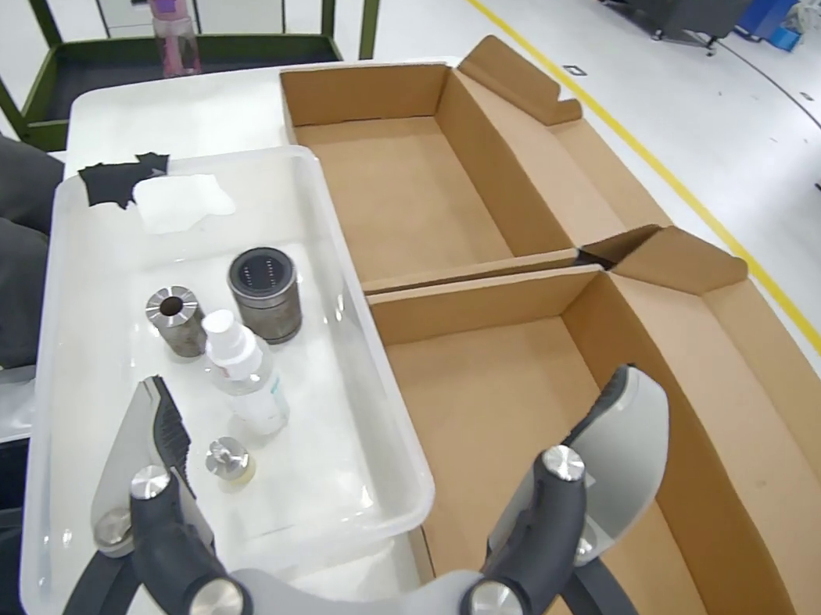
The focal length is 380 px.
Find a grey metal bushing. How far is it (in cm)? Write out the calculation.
Location: (170, 321)
Edges: (161, 335), (200, 307)
Size in pixels = √((200 − 161)² + (335 − 307)²) = 48 px
Physical size ≈ 3.6 cm
Distance from the camera = focal length × physical size ÷ size in pixels = 380 × 3.6 ÷ 48 = 28.5 cm
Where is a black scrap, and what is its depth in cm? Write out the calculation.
Location: (112, 178)
Edges: (86, 191), (166, 174)
Size in pixels = √((166 − 86)² + (191 − 174)²) = 82 px
Physical size ≈ 6.2 cm
Distance from the camera = focal length × physical size ÷ size in pixels = 380 × 6.2 ÷ 82 = 28.7 cm
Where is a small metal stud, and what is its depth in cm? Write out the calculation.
Location: (227, 462)
Edges: (206, 459), (250, 459)
Size in pixels = 250 − 206 = 44 px
Physical size ≈ 2.8 cm
Distance from the camera = focal length × physical size ÷ size in pixels = 380 × 2.8 ÷ 44 = 24.2 cm
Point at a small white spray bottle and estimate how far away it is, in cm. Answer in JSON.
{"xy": [245, 372], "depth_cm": 20.7}
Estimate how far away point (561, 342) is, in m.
0.35
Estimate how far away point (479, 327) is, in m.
0.35
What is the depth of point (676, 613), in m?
0.26
